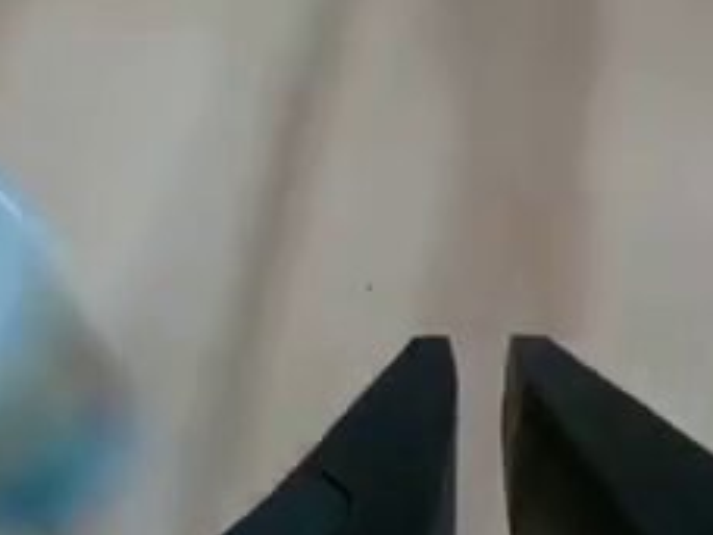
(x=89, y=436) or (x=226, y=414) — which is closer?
(x=89, y=436)

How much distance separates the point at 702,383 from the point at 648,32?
0.132 meters

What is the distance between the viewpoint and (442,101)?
13.45 inches

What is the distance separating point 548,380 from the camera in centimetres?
9.2

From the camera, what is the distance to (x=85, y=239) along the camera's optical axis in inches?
12.26

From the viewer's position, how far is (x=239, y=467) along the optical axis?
0.285 m

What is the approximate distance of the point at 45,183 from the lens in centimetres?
31.9

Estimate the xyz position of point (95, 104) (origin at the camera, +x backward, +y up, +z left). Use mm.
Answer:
(-332, 54, 86)

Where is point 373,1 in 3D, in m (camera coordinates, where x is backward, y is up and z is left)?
(-0.357, 0.095, -0.006)

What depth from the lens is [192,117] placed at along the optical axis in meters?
0.332

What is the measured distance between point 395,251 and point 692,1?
0.507 feet

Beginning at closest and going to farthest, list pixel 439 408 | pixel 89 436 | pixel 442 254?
pixel 439 408 → pixel 89 436 → pixel 442 254

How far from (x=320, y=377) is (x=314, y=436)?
17 millimetres

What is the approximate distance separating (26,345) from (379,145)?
16.1cm

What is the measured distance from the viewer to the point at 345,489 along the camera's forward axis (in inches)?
2.81

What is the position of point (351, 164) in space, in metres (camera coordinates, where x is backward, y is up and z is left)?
(-0.329, 0.034, 0.001)

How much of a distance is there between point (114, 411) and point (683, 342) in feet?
0.554

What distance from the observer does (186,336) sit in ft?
0.987

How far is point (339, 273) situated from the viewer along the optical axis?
312 millimetres

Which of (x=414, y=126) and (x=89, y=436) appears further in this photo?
(x=414, y=126)

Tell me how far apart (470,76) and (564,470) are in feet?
0.906

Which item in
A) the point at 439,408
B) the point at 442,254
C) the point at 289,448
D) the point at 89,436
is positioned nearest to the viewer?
the point at 439,408

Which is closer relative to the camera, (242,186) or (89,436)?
(89,436)
